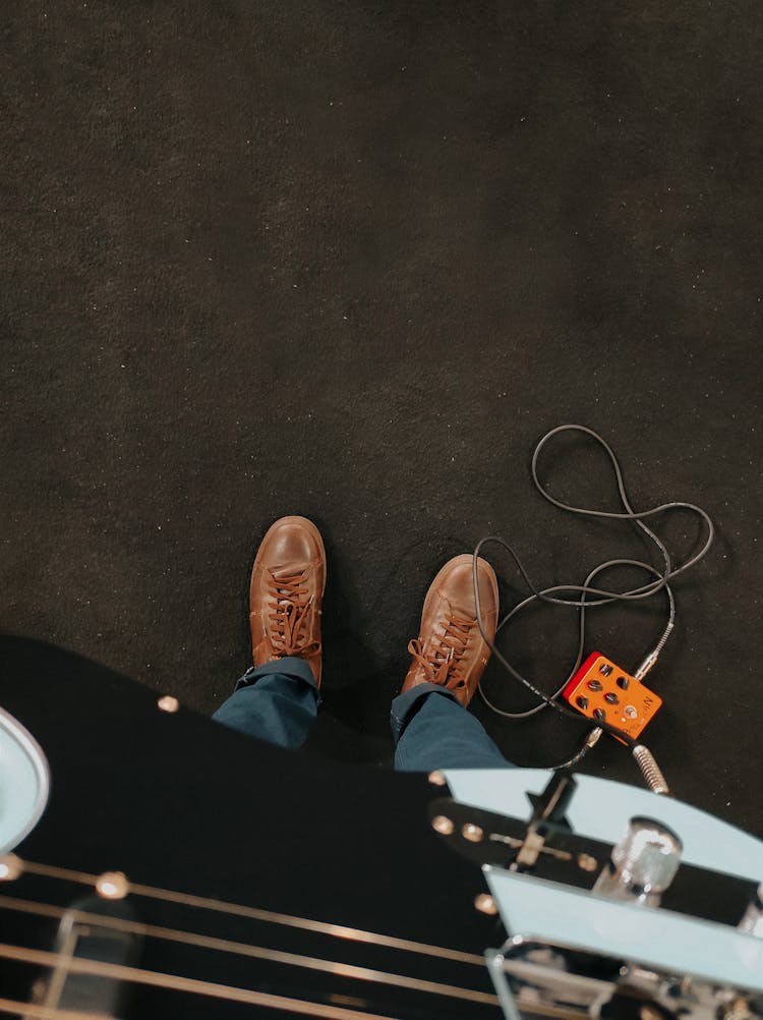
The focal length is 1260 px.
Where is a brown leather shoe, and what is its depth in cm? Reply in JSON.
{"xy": [288, 592], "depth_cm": 174.2}
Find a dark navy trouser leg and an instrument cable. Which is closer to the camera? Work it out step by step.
Dark navy trouser leg: at (439, 733), depth ≈ 160.8 cm
Instrument cable: at (594, 602), depth ≈ 178.8 cm
Comparison: 160.8 < 178.8
Closer to the camera: dark navy trouser leg
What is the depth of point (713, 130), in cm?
182.9
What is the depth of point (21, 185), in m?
1.753
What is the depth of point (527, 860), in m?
1.277
